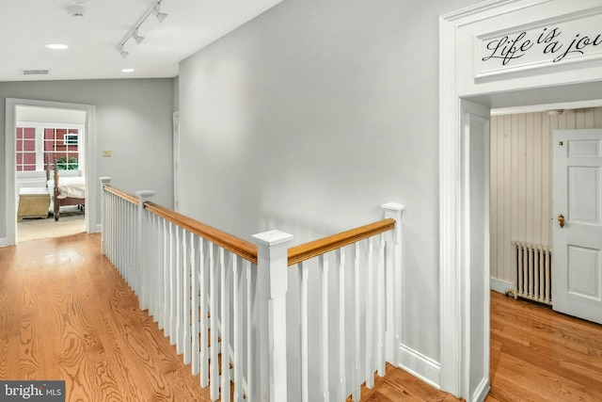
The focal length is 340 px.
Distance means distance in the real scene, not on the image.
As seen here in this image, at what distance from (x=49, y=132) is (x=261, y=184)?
855 cm

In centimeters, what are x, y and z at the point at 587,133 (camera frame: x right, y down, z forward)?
(270, -64, 322)

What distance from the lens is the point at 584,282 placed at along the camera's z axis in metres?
3.27

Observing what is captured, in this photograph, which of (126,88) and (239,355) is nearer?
(239,355)

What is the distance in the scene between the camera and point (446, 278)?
1906mm

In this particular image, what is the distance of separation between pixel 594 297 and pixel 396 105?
2.81 meters

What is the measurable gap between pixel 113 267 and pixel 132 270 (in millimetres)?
938

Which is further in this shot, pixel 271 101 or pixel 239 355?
pixel 271 101

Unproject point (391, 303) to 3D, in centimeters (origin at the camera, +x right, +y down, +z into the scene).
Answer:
(56, 63, 210)

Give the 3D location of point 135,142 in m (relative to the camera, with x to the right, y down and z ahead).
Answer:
(-2.86, -1.01, 5.90)

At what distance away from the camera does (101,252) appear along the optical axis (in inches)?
176

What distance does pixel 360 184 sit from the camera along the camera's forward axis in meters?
2.40

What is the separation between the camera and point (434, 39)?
1.93 m

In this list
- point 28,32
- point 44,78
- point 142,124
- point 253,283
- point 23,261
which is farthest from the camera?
point 142,124

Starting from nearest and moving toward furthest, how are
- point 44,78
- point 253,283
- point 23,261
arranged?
point 253,283 → point 23,261 → point 44,78

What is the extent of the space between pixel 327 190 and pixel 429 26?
1.27 metres

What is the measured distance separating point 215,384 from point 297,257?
2.90 ft

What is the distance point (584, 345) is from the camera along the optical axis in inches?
108

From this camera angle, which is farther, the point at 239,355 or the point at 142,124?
the point at 142,124

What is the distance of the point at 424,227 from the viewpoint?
6.67 ft

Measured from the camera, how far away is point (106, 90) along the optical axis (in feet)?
18.4

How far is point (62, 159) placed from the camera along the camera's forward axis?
9.13 metres

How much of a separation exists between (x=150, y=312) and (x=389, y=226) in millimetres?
1898
